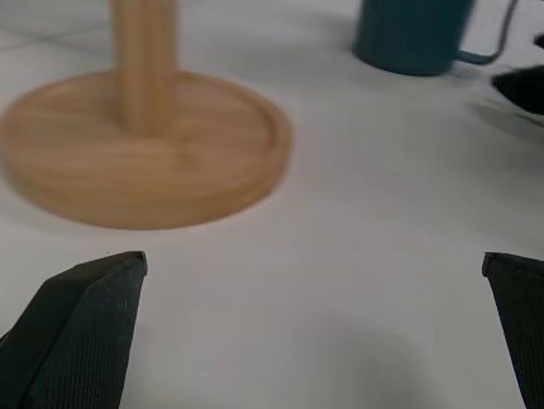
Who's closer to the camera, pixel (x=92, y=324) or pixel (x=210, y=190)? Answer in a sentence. It's pixel (x=92, y=324).
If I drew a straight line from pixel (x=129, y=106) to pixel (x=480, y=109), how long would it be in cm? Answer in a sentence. They're about 21.2 cm apart.
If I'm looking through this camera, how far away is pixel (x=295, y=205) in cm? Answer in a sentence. The depth is 20.3 cm.
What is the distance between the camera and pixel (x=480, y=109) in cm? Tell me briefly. 30.9 cm, roughly.
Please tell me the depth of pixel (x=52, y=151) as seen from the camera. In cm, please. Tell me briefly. 19.6 cm or so.
